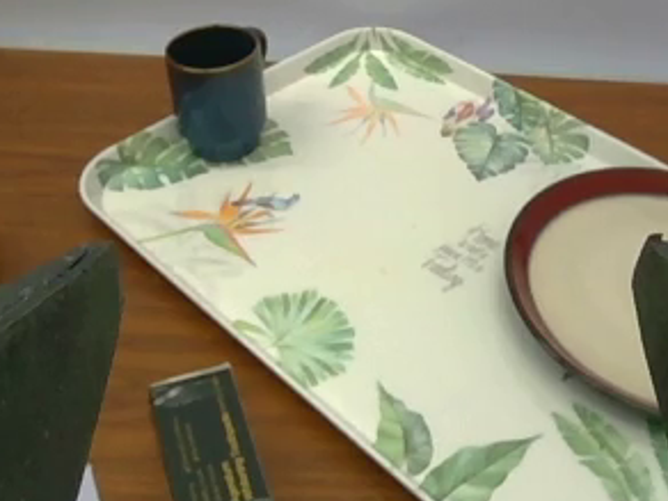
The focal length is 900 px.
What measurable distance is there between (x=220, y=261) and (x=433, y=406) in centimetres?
16.5

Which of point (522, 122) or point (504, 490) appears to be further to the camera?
point (522, 122)

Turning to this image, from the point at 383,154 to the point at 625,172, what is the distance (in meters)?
0.17

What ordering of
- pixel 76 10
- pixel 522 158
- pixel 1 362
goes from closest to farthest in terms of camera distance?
pixel 1 362 → pixel 522 158 → pixel 76 10

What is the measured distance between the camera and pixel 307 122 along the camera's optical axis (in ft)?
2.20

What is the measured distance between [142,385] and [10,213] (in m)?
0.18

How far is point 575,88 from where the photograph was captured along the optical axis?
713 mm

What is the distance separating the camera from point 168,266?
0.56 meters

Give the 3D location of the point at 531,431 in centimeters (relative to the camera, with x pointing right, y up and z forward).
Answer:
(10.4, -9.4, 47.8)

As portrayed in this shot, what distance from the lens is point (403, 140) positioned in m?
0.66

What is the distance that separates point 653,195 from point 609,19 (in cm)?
20.7

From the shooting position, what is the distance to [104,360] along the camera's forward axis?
0.479ft

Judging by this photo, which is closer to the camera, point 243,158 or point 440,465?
point 440,465

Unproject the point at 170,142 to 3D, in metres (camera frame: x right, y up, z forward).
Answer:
(-0.117, 0.078, 0.651)

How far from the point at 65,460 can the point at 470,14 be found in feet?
2.17

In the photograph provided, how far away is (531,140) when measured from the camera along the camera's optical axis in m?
0.65

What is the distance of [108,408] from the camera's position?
19.68 inches

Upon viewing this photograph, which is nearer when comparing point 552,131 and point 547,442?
point 547,442

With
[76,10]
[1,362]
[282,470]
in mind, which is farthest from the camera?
[76,10]

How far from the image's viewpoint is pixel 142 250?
22.14 inches

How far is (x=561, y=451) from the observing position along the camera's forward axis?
47.0 centimetres

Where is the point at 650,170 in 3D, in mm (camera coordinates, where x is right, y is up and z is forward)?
(214, 54, 594)

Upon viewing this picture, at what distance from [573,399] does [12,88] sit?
1.608ft
